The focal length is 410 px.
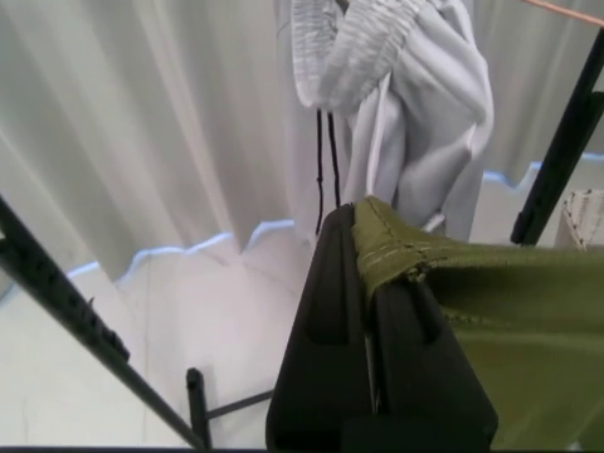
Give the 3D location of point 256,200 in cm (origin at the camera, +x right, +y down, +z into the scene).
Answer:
(-14.6, -8.3, 133.1)

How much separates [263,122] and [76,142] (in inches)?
19.19

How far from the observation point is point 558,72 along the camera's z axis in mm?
1216

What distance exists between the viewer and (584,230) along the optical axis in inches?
35.47

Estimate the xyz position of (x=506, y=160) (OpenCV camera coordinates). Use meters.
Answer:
(0.749, -0.242, 1.462)

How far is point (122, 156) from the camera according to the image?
44.63 inches

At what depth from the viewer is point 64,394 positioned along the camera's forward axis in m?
1.089

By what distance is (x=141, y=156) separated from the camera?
3.747 feet

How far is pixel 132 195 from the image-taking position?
4.035ft

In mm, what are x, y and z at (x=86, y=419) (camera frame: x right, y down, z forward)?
(-542, 486, 1041)

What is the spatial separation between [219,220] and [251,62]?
52.9 centimetres

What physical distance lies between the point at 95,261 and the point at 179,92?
65.0 centimetres

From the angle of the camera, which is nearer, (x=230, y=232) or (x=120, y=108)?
(x=120, y=108)

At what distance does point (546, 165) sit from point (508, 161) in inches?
36.30

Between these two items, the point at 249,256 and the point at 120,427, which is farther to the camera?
the point at 249,256

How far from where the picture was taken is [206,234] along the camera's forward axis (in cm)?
139.2

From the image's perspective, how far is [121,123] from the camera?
1.066 m

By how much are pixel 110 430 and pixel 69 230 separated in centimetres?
55.9

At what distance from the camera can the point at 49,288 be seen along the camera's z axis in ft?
1.580

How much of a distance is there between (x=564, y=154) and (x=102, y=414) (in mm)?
1164
